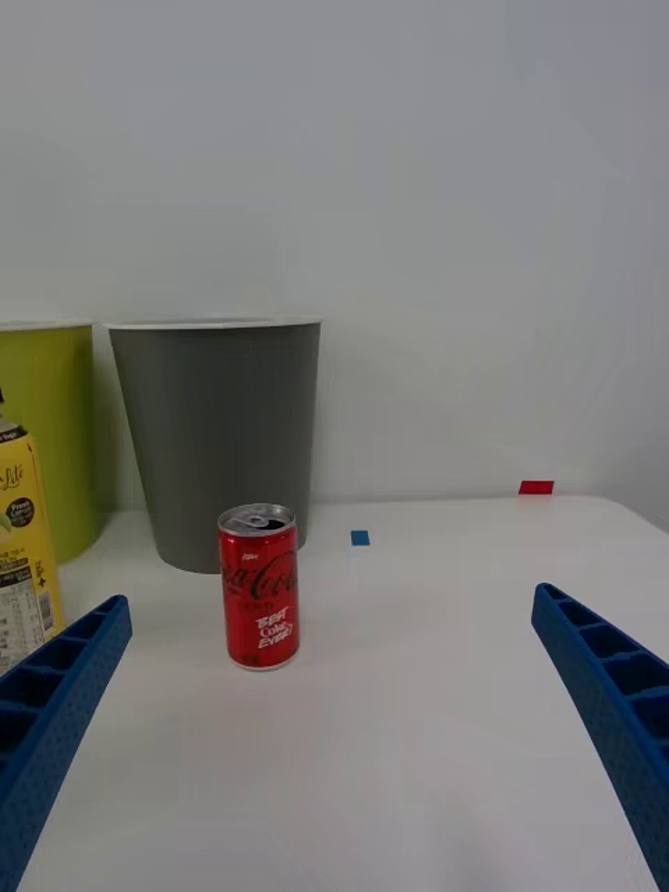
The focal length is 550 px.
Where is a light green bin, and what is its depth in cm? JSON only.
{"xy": [50, 431], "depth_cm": 49.2}
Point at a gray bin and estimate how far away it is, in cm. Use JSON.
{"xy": [216, 439], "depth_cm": 47.3}
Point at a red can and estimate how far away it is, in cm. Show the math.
Pixel: (259, 586)
Opposite edges: (257, 505), (260, 669)
Span in the image = √((260 - 257)² + (669 - 505)²) = 164 px
True span ≈ 11.3 cm
Depth = focal length · true span / span in the image = 550 · 11.3 / 164 = 37.9 cm
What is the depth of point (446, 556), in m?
0.55
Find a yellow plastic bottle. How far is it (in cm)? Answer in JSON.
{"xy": [21, 552], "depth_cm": 35.7}
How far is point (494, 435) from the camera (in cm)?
68.7
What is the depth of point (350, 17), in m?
0.54
